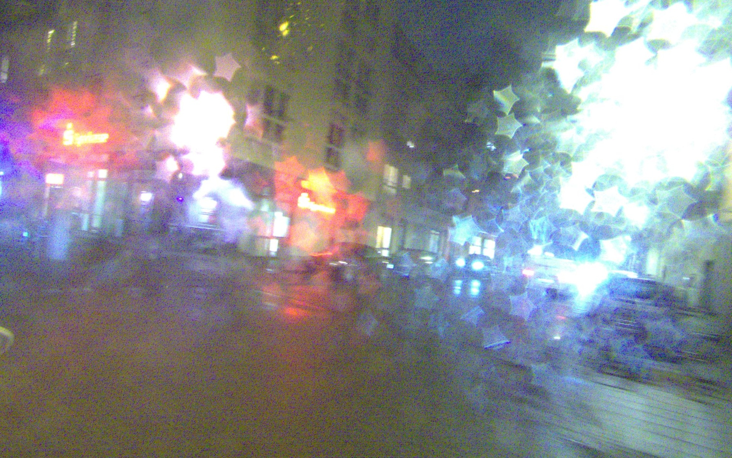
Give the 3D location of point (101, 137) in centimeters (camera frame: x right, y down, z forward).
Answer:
(-965, -355, 1364)

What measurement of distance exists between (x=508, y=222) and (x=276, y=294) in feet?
160

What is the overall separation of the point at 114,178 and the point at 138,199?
2.90 metres

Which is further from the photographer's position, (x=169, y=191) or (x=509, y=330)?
(x=169, y=191)

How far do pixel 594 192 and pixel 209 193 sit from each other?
54.0 metres

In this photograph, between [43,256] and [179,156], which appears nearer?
[43,256]

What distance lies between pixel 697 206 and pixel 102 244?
32096 mm

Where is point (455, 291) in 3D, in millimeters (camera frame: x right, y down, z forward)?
(3652, 2062, 15652)

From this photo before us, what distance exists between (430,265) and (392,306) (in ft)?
34.2

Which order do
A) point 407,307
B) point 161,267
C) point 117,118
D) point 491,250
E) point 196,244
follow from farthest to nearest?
point 491,250 > point 196,244 > point 117,118 > point 161,267 > point 407,307

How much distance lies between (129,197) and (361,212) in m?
11.6

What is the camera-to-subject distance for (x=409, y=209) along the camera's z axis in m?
26.2

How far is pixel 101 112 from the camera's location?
45.9ft

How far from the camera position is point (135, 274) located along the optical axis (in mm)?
8895

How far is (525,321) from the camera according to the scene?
985 centimetres

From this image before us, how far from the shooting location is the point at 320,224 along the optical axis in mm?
18858

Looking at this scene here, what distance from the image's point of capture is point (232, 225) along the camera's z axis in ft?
47.2

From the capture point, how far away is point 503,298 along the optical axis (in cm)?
1479

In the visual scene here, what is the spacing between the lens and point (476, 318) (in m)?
9.21

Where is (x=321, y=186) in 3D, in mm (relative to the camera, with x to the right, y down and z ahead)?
(-1837, -2051, 15060)

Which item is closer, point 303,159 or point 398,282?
point 303,159

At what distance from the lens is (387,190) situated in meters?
23.5

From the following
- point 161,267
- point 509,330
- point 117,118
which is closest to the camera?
point 509,330
